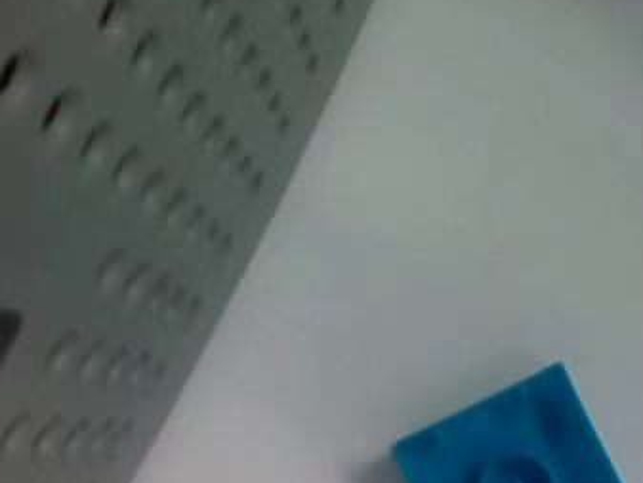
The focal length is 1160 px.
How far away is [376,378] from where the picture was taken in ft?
0.67

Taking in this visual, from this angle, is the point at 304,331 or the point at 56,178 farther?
the point at 304,331

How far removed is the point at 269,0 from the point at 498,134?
0.08 m

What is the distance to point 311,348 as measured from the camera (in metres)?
0.21

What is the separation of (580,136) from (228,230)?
2.91 inches

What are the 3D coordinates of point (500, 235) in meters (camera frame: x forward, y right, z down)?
(0.207, 0.032, -0.001)

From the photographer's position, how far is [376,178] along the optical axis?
8.32 inches

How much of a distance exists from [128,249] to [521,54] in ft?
0.34

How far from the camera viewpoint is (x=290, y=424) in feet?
0.68

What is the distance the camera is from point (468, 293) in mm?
206

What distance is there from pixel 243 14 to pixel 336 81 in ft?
0.23

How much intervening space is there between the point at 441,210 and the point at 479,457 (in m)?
0.04

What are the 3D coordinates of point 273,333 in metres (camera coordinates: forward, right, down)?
(0.209, -0.008, 0.016)

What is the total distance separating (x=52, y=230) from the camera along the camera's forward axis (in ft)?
0.37

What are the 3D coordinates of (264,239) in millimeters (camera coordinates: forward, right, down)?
(212, -10, 0)

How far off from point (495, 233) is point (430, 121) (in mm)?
24

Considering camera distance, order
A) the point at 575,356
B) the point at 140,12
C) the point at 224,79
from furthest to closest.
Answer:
1. the point at 575,356
2. the point at 224,79
3. the point at 140,12

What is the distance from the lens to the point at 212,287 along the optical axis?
0.18 meters

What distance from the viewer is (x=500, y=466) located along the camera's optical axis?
19.5 centimetres

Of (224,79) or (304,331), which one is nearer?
(224,79)

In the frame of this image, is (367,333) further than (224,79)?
Yes

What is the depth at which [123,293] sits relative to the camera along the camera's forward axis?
0.14 m

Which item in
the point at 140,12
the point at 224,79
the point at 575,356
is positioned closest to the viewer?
the point at 140,12
